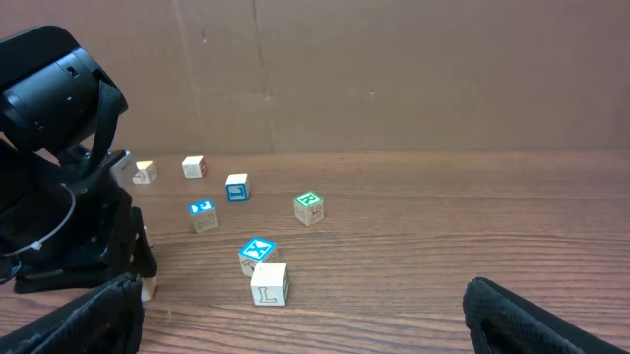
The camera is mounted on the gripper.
> Quick sanity check: is the pale wooden cube located at x=270, y=279 closer than 9.5cm to the end effector tips? Write 1 for yes and 0 for no.
0
> How far the fingers are from the blue-faced cube located at x=259, y=251?
The gap is 24.9cm.
